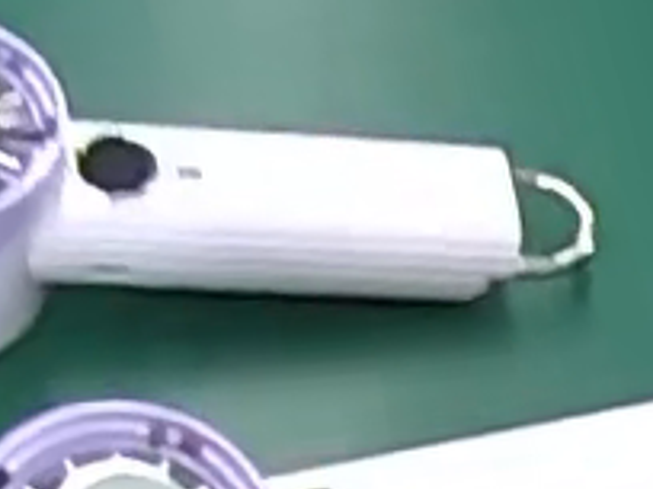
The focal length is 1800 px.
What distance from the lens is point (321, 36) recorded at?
0.779 meters

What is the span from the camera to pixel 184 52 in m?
0.764

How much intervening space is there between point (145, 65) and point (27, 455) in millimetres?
418

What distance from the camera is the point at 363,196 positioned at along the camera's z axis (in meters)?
0.451

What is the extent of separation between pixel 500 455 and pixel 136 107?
0.401 metres

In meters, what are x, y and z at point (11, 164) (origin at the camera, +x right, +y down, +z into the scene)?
(-0.073, -0.018, 0.416)

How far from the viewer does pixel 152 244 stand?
1.430ft

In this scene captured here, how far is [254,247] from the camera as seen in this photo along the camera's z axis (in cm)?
44.1

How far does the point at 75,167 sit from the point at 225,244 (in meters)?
0.041

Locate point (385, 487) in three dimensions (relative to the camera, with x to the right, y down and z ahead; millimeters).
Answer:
(13, 53, 392)

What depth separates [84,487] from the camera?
35.4cm

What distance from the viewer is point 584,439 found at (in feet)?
1.349

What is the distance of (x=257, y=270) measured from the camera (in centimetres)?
44.4

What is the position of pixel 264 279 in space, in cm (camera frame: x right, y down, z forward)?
(-1.6, 0.9, 44.6)

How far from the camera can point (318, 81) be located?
2.593 ft

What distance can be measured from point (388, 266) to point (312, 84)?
13.78 inches
